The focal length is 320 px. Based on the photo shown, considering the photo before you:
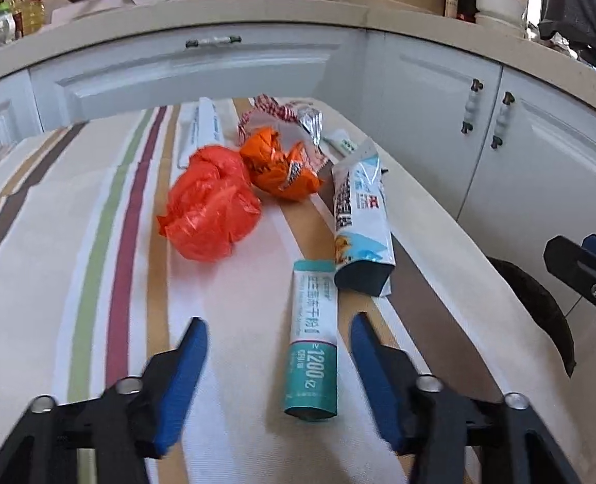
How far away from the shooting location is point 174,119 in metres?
0.358

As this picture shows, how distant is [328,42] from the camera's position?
2.199ft

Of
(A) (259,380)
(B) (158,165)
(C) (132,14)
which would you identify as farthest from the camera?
(C) (132,14)

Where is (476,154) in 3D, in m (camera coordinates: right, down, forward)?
(0.374, -0.182, 0.567)

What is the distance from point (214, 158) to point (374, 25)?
0.728 meters

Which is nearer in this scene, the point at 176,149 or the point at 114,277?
the point at 114,277

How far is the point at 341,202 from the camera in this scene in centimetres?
18.5

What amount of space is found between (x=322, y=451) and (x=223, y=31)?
2.300ft

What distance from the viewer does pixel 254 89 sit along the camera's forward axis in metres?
0.667

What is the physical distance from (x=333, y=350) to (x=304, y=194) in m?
0.116

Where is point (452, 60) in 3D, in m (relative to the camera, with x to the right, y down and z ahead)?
(0.328, -0.378, 0.525)

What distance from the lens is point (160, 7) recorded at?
1.434 feet

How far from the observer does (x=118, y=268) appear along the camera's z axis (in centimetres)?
15.9

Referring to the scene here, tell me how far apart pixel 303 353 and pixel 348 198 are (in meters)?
0.099

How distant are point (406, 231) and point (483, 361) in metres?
0.099

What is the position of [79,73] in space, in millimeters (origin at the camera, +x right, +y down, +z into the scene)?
(-423, -335, 444)

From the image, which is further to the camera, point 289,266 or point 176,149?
point 176,149

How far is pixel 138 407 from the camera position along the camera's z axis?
0.206 ft

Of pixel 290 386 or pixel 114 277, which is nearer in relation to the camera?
pixel 290 386

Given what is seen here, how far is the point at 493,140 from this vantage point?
0.498 m

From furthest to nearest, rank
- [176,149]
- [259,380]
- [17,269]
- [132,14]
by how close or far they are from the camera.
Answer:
[132,14], [176,149], [17,269], [259,380]

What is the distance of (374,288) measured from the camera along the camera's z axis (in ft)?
0.500

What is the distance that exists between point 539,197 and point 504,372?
0.511 m
